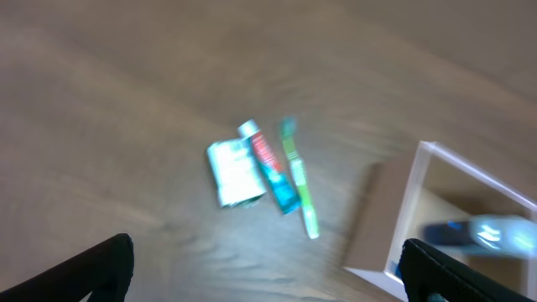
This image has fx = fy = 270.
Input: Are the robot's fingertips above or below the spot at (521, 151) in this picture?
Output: In the picture, the robot's fingertips are below the spot at (521, 151).
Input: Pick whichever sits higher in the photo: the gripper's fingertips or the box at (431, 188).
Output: The box at (431, 188) is higher in the photo.
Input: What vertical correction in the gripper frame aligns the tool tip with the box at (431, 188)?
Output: Go 178 millimeters down.
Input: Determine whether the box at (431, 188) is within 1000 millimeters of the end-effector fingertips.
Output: yes
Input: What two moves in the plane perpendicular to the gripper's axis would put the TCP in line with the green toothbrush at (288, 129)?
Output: Move 31 millimeters right and 89 millimeters down.
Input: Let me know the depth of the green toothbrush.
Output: Around 441 millimeters.
